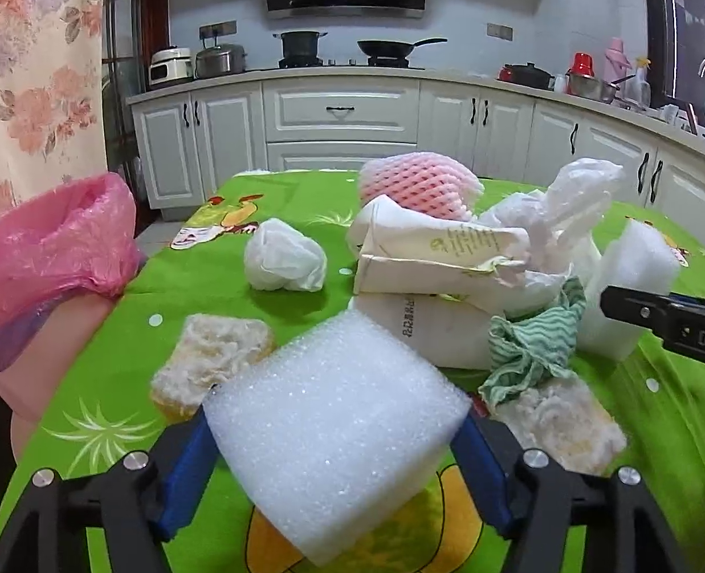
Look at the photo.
Q1. What distance is the spot at pixel <169, 372> from the camera at (metres)? Leave out the unit.
A1. 0.145

Q2. What's the distance from my viewpoint to the spot at pixel <419, 111> (metres)? Leave out the unit.
A2. 1.503

Q3. When you look at this picture and think about how far things are from the camera, which would you say is nearer, the spot at pixel <534, 57> or the spot at pixel <55, 238>?
A3. spot at pixel <55, 238>

